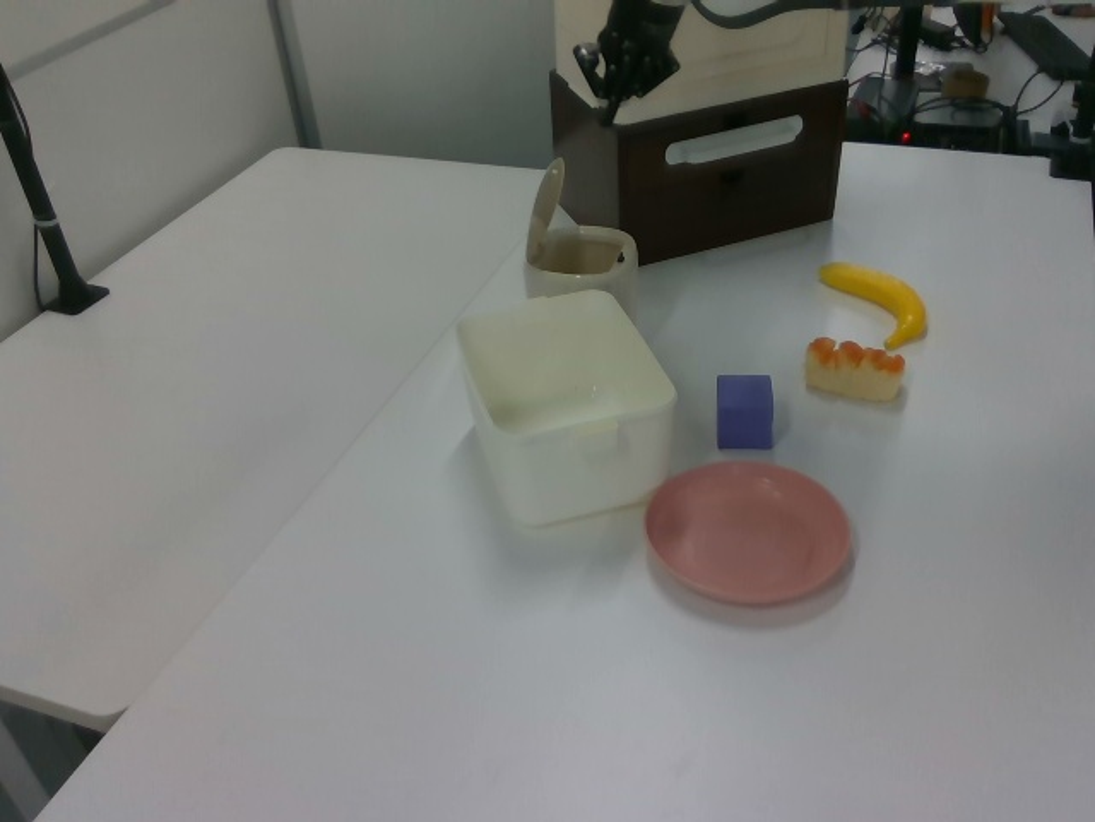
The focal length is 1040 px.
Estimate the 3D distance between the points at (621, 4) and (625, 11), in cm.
0.8
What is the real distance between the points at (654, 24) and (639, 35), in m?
0.019
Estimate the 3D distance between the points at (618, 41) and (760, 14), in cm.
22.5
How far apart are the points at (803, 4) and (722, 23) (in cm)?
7.6
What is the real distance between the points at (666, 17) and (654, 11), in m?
0.015
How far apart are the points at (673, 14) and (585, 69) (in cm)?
11.3
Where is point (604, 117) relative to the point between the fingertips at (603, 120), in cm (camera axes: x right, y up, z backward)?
0.1, -0.1, 1.7
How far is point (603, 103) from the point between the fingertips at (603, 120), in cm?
3.4
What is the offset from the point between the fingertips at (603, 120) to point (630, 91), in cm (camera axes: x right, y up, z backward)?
2.9, 2.2, 4.3
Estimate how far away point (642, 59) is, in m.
1.157
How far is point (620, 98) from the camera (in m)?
1.203
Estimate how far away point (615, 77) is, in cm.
116.9
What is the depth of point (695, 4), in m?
0.965
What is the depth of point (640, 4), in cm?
108.9
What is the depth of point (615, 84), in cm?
117.7
